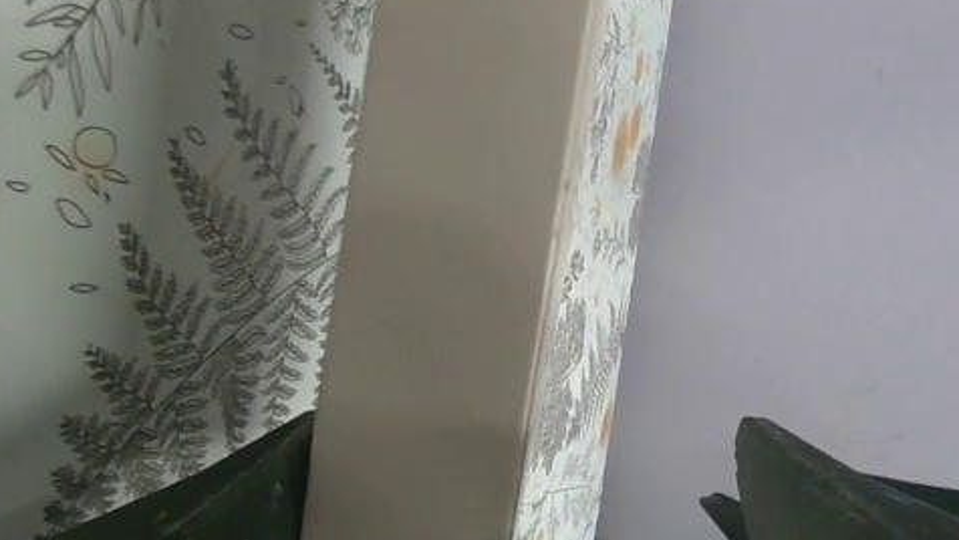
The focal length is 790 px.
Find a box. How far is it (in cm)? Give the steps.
Location: (490, 27)
Edge pixels: (349, 200), (568, 234)
Span in pixels = √((568 - 349)² + (234 - 200)²) = 222 px
Physical span ≈ 3.4 cm
Depth = focal length × physical span / span in pixels = 790 × 3.4 / 222 = 12.1 cm
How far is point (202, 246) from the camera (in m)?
0.15
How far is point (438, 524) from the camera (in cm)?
12.6
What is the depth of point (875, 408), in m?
0.64
